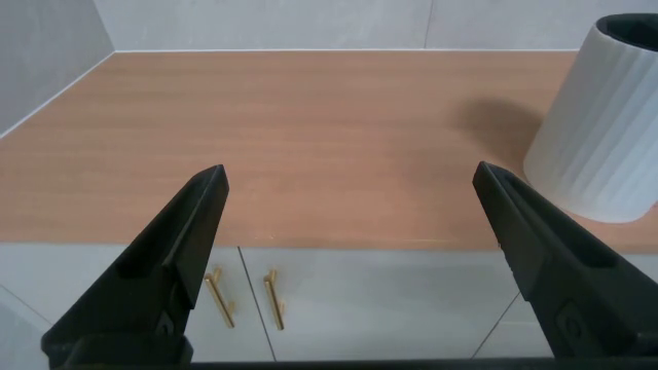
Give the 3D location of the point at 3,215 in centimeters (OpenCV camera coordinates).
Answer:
(-42.5, 3.4, 43.0)

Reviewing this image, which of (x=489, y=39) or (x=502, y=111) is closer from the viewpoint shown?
(x=502, y=111)

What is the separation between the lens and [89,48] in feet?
2.515

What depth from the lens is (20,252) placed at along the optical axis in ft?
1.456

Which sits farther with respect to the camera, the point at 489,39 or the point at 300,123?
the point at 489,39

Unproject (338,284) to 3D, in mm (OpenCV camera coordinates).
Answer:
(16, 137, 480)

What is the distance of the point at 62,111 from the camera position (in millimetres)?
630

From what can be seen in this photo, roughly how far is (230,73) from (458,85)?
1.644 feet

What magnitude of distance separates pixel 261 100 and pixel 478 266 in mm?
481

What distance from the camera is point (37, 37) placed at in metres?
0.638

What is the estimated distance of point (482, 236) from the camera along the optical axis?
0.396 m

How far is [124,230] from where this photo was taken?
407mm

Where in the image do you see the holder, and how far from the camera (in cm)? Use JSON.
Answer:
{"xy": [601, 123], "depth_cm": 34.8}

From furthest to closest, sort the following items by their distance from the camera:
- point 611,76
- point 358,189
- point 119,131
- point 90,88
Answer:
1. point 90,88
2. point 119,131
3. point 358,189
4. point 611,76

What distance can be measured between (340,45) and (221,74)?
312 millimetres

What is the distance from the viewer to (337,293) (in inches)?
19.78

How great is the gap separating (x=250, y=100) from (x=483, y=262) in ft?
1.636

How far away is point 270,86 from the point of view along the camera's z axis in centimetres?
69.7
